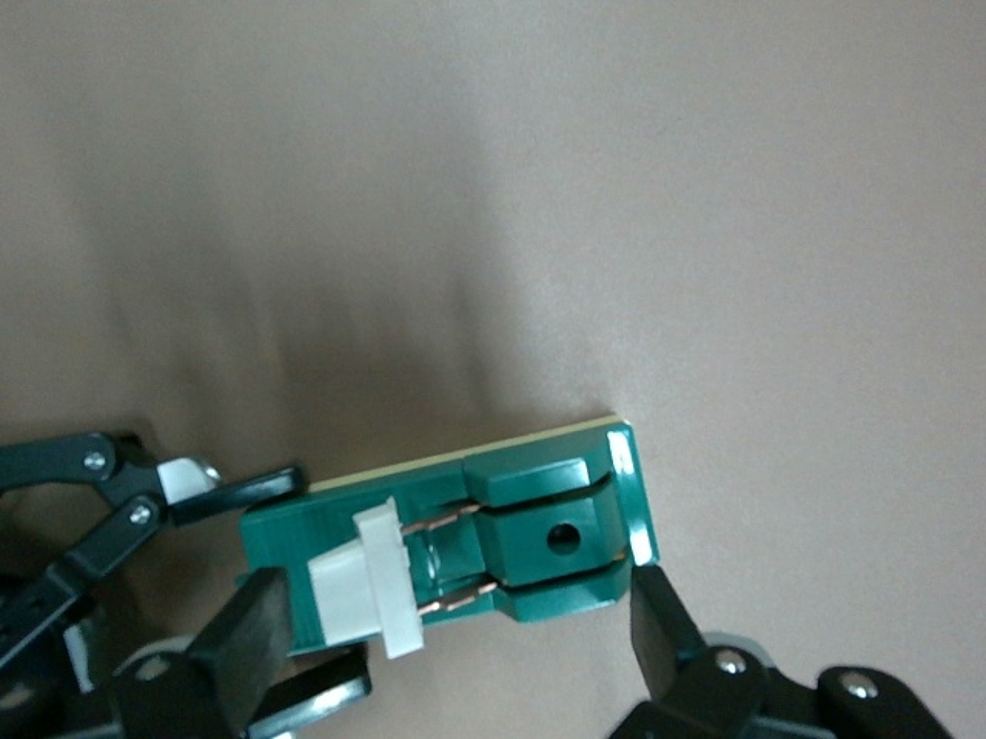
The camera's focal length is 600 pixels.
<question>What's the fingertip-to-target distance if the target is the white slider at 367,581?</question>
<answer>around 2.6 centimeters</answer>
